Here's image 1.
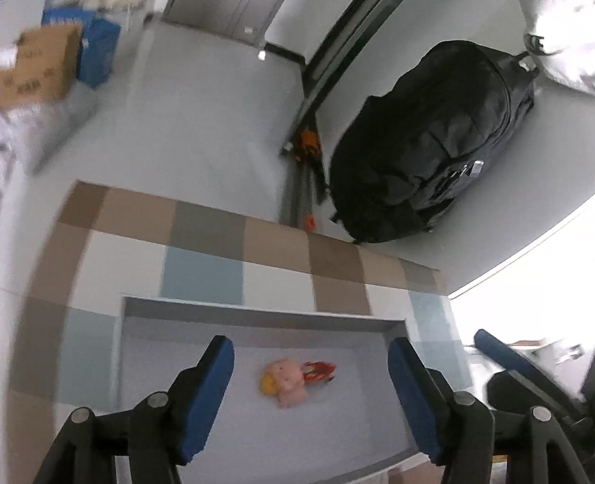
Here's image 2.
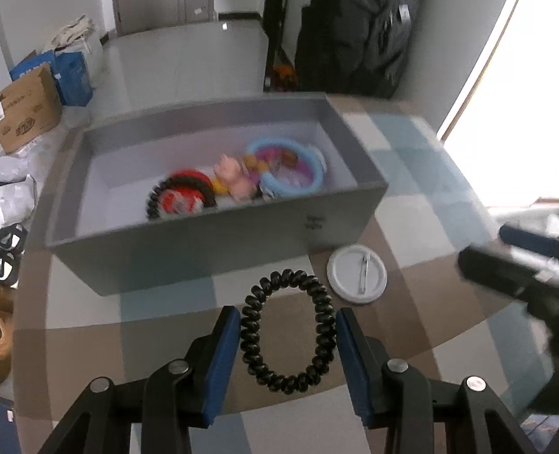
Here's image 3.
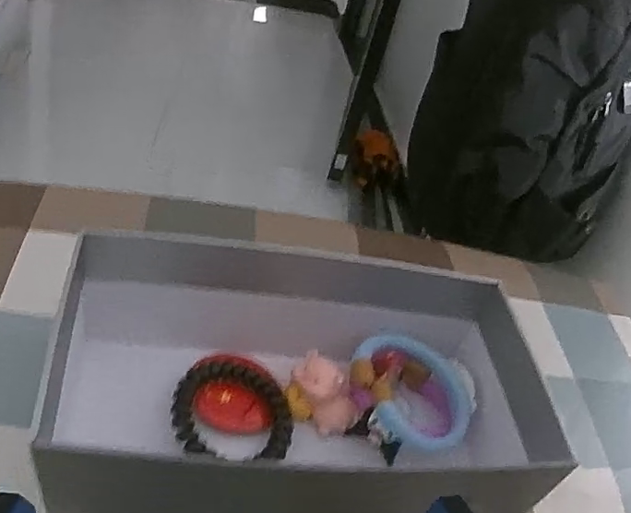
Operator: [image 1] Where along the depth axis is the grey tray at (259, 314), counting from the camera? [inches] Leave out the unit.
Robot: 5.7
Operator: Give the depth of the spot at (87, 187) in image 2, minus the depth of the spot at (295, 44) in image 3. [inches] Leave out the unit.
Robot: -72.0
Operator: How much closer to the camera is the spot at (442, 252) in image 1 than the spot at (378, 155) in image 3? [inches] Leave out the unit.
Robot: 28.7
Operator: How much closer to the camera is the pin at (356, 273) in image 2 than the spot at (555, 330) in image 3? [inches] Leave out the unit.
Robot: 6.7
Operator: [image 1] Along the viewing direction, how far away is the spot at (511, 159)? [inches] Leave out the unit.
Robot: 14.7
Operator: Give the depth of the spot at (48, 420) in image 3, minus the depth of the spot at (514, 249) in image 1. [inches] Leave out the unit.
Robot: -8.2
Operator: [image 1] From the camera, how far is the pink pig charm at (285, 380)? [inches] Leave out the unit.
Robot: 6.6
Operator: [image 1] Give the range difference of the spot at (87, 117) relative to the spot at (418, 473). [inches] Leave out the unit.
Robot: 21.8
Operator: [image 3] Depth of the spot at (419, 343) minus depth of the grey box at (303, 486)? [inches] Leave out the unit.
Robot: 3.9
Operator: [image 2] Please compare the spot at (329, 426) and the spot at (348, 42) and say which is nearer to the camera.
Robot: spot at (329, 426)
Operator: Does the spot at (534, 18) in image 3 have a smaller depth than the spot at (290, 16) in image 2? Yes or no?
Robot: yes
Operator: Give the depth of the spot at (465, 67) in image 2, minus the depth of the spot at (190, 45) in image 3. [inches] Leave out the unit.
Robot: -57.0
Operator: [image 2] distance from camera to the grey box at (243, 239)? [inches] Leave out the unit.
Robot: 5.5
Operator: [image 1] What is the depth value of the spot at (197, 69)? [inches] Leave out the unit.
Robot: 50.7
